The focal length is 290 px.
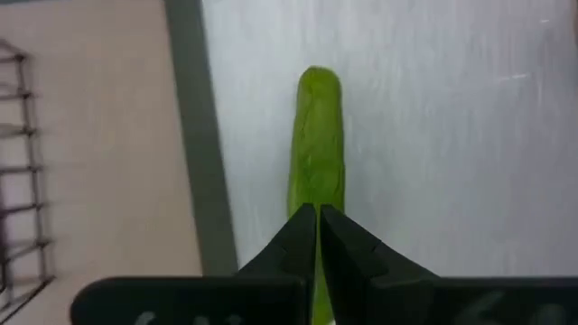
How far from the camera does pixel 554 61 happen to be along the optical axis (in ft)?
0.67

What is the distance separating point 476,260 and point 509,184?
59 millimetres

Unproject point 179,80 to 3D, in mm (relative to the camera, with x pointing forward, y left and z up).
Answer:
(201, 78, 58)

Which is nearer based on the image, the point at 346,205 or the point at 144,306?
the point at 144,306

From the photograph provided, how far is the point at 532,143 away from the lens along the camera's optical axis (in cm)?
20.6

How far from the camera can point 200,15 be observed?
20.1 cm

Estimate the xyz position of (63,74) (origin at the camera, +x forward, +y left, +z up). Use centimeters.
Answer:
(20.0, 15.7, 6.3)

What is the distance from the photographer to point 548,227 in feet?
0.68

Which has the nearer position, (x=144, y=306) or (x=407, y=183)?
(x=144, y=306)

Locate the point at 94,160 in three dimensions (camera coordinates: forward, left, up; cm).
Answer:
(20.1, 13.7, 0.3)

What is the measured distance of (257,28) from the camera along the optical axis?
201 millimetres

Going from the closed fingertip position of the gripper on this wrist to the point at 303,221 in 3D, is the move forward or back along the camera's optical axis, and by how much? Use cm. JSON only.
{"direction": "back", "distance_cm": 2.2}

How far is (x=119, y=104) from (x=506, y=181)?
0.28 m

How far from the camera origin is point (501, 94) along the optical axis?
0.20 m

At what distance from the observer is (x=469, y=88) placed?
8.04 inches

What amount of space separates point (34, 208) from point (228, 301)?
0.24 meters

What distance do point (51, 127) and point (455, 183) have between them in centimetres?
28.5

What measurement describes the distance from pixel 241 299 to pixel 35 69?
9.86 inches

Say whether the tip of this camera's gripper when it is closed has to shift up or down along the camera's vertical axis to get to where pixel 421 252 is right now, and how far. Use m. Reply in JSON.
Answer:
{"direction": "down", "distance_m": 0.043}

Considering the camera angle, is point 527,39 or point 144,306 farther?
point 527,39

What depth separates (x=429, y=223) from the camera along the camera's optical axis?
0.21 meters

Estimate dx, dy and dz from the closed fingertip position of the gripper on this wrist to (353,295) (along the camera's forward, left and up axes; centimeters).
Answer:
(-4.4, -0.4, -1.0)

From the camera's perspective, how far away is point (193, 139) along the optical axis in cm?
20.2

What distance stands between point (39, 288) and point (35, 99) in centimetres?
13.1

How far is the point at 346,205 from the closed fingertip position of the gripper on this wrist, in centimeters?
10.0
